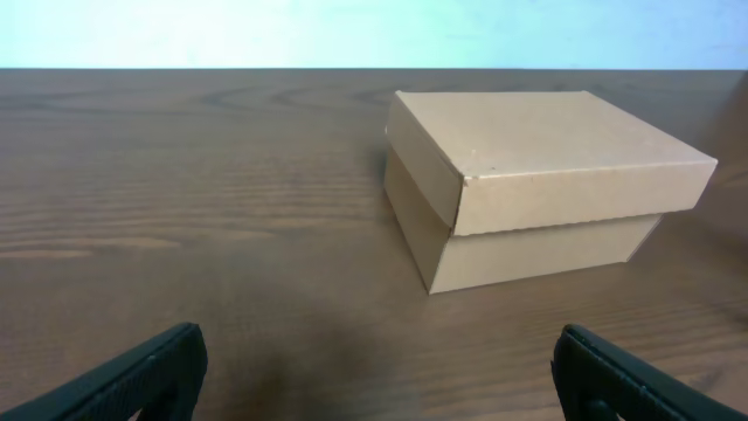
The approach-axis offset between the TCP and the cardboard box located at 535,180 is 14.2 centimeters.
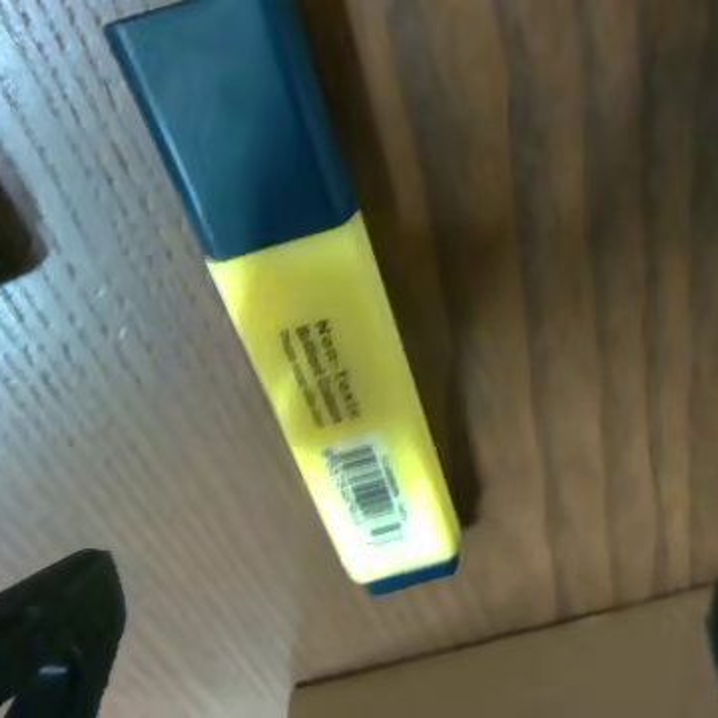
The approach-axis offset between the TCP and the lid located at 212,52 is 2.0 centimeters.
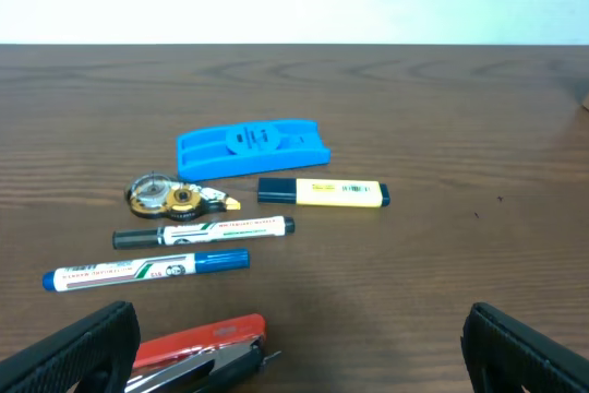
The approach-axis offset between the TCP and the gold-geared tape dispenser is 20.0 centimeters.
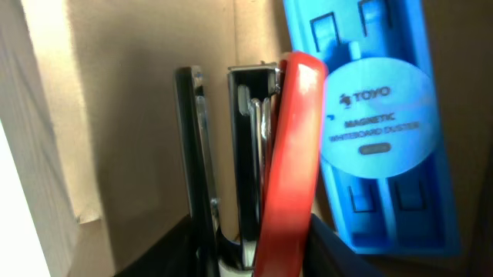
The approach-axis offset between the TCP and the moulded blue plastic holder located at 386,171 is 2.0 centimeters.
